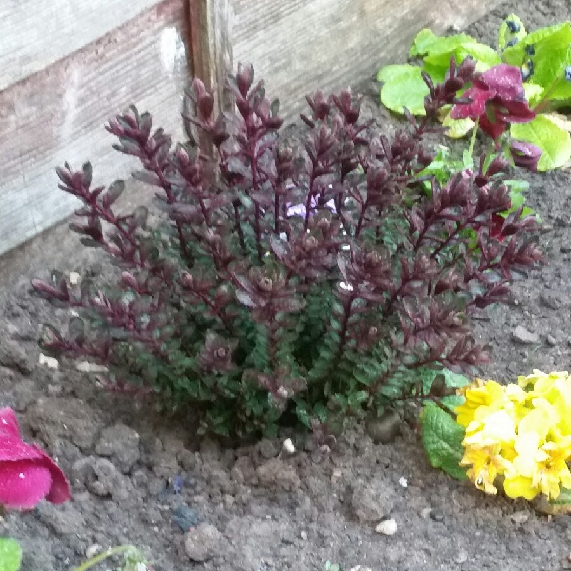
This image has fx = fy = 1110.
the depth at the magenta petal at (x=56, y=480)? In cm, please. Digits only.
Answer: 55.5
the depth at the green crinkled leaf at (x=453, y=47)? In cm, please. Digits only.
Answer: 98.0
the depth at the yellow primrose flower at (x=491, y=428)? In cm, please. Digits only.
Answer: 65.2
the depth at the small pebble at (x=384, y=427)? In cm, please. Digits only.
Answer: 70.7
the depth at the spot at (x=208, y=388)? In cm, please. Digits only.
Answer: 67.8
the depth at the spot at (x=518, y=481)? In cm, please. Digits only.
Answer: 65.1
